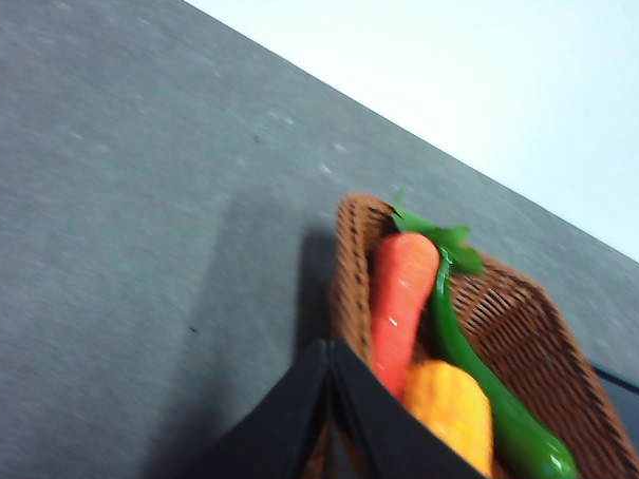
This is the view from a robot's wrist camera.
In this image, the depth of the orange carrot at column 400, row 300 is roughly 28.7 cm.
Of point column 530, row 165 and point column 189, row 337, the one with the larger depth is point column 530, row 165.
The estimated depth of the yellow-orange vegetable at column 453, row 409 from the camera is 22.9 cm.
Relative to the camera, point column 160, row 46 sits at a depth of 51.2 cm.
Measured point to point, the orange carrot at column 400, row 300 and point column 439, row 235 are 7.6 cm apart.
